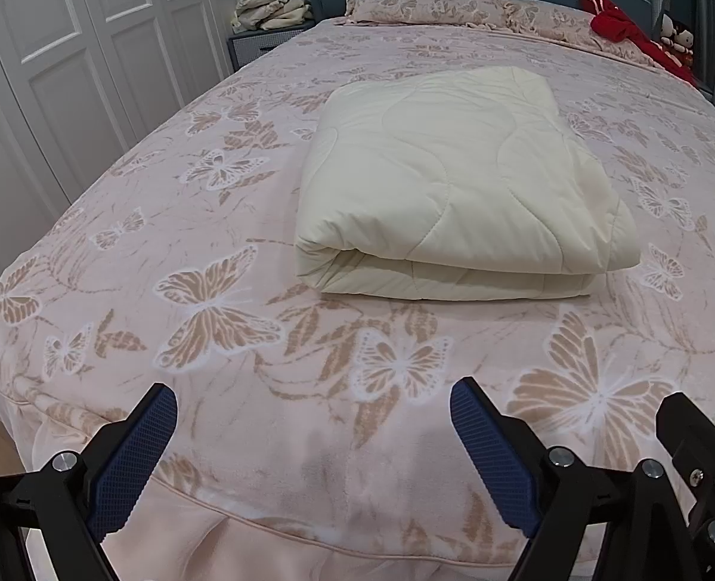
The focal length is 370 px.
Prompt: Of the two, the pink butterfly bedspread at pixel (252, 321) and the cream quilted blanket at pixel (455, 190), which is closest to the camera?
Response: The cream quilted blanket.

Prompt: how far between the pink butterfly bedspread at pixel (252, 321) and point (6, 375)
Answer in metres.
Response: roughly 0.269 metres

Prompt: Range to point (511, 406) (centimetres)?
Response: Maybe 21.9 centimetres.

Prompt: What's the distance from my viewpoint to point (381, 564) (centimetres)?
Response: Point (381, 564) sits about 16.3 centimetres away.

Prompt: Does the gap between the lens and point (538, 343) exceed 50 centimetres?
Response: No

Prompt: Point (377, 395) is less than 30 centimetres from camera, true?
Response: Yes

